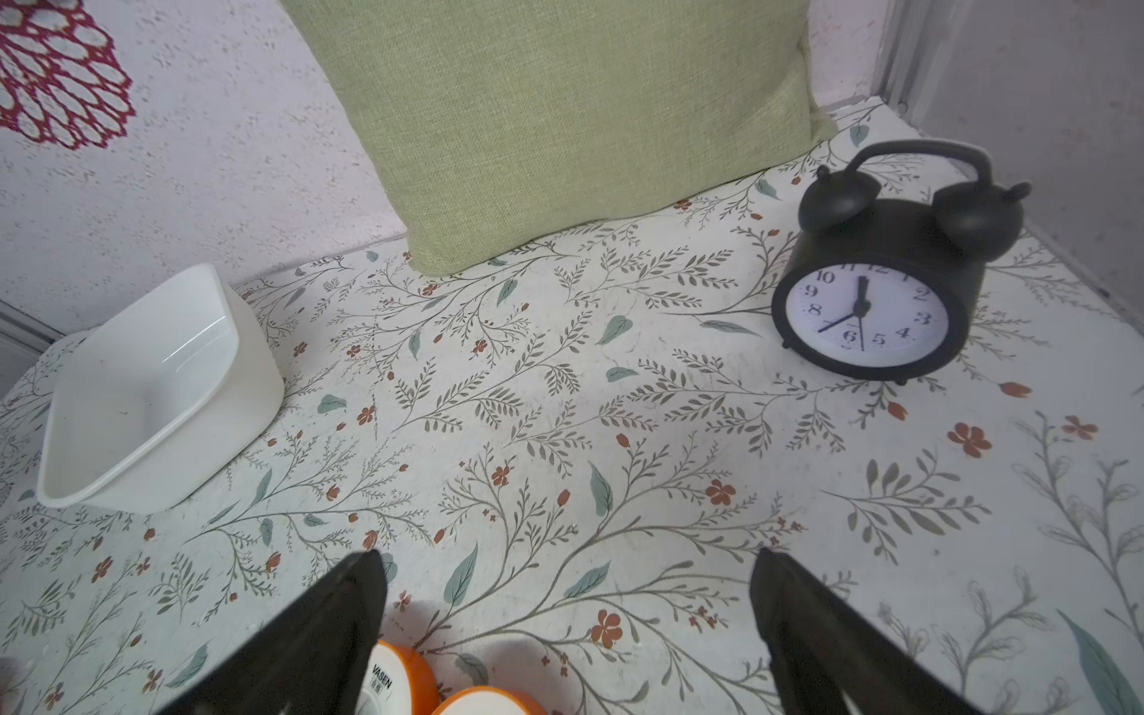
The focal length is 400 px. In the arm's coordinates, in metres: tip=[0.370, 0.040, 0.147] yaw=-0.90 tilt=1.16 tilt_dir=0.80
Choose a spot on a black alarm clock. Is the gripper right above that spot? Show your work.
Black alarm clock: at (879, 286)
Where the gripper would land: (651, 640)
Offset right in the picture ≈ 0.139 m
Offset up in the picture ≈ 0.128 m
Picture right, in the arm's axes = (cos(yaw), sin(yaw)) = (cos(-0.90), sin(-0.90)) = (0.622, -0.783)
Picture up, in the arm's axes = (-sin(yaw), cos(yaw)) = (0.783, 0.622)
Move = offset right × picture right + offset up × picture up = 0.139 × (0.622, -0.783) + 0.128 × (0.783, 0.622) = (0.187, -0.029) m
Target = tip + move = (0.370, 0.040) + (0.187, -0.029) = (0.557, 0.011) m
Length of the move = √(0.187² + (-0.029)²) = 0.189 m
Lined up (within 0.02 m)? 0.189 ≥ 0.02, so no
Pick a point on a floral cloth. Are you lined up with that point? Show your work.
Floral cloth: at (557, 425)
Where the gripper would land: (651, 640)
Offset right in the picture ≈ -0.049 m
Offset up in the picture ≈ 0.118 m
Picture right, in the arm's axes = (cos(yaw), sin(yaw)) = (cos(-0.90), sin(-0.90)) = (0.622, -0.783)
Picture up, in the arm's axes = (-sin(yaw), cos(yaw)) = (0.783, 0.622)
Move = offset right × picture right + offset up × picture up = -0.049 × (0.622, -0.783) + 0.118 × (0.783, 0.622) = (0.062, 0.112) m
Target = tip + move = (0.370, 0.040) + (0.062, 0.112) = (0.432, 0.152) m
Length of the move = √(0.062² + 0.112²) = 0.128 m
Lined up (within 0.02 m)? 0.128 ≥ 0.02, so no
